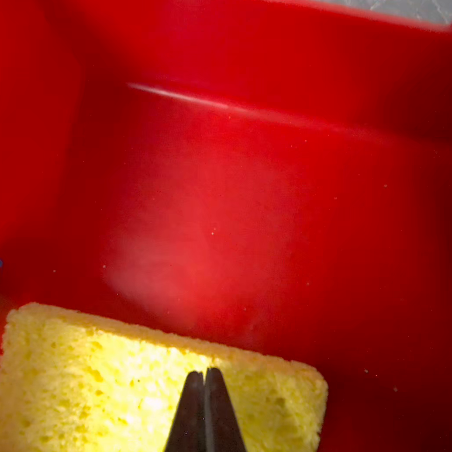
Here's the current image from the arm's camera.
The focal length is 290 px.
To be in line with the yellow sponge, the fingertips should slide 0.043 meters to the left.
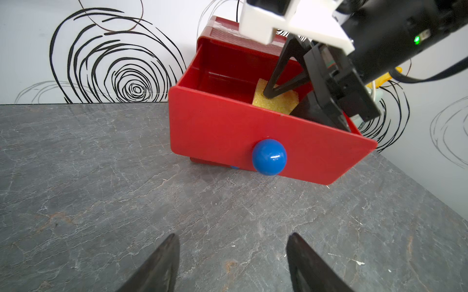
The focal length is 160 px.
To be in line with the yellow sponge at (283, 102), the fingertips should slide 0.078 meters to the right.
